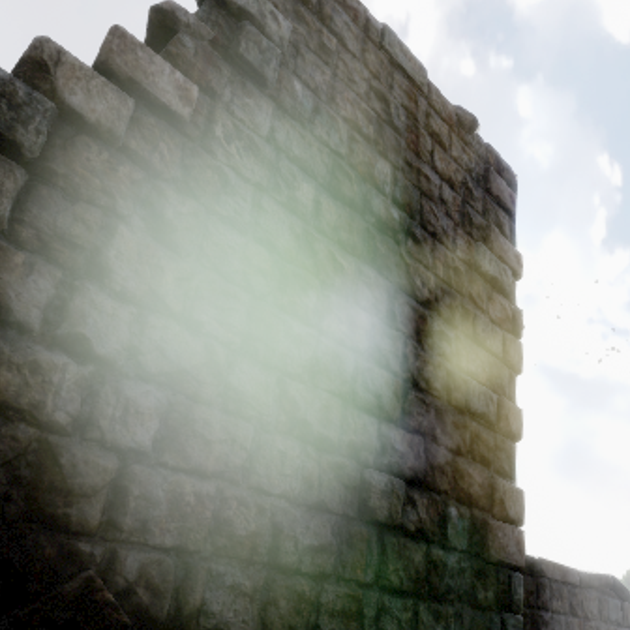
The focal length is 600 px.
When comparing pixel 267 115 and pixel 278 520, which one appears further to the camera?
pixel 267 115

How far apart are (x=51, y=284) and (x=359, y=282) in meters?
2.35

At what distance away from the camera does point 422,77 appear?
21.7 ft

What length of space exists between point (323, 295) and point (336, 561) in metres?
1.92

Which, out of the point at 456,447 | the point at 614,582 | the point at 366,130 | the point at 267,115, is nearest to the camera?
the point at 267,115

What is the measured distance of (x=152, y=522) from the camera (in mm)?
3296

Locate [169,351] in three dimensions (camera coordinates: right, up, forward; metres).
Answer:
(-0.80, -0.22, 3.65)

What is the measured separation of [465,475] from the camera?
5263 millimetres

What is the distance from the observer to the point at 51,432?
10.2 feet

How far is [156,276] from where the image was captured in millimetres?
3732

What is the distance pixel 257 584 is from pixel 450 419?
244cm

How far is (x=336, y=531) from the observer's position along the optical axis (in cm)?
409

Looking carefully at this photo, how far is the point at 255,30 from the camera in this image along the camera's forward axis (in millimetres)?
4798

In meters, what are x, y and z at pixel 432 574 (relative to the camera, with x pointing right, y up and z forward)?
(0.94, -2.07, 4.61)

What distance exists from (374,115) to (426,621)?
4.47 meters

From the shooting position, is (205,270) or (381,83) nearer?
(205,270)

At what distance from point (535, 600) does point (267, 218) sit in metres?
6.31

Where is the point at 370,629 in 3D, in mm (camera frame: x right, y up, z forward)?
(392, -2170, 4042)

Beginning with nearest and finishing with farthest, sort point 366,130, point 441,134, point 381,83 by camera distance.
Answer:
point 366,130 → point 381,83 → point 441,134

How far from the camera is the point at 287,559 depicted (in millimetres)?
3769

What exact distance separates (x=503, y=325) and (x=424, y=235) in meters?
1.51

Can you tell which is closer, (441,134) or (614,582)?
(441,134)

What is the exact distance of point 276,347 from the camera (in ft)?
13.7
